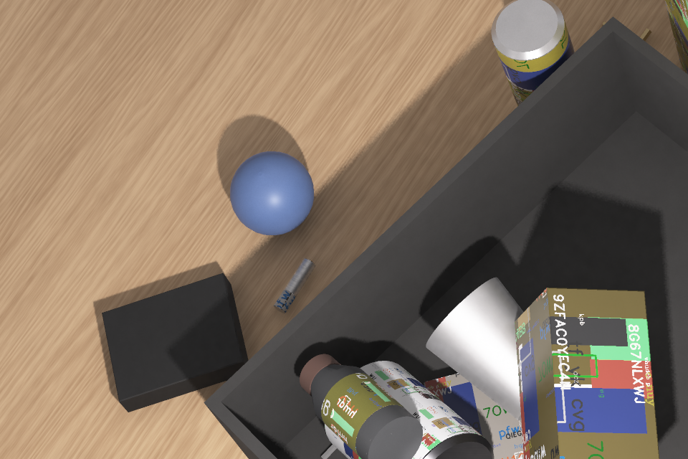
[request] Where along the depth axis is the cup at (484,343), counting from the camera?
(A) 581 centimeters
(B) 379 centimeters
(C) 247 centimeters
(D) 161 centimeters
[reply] D
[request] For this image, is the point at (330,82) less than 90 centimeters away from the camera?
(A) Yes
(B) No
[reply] B
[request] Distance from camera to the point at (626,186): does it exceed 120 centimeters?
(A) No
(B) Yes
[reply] B
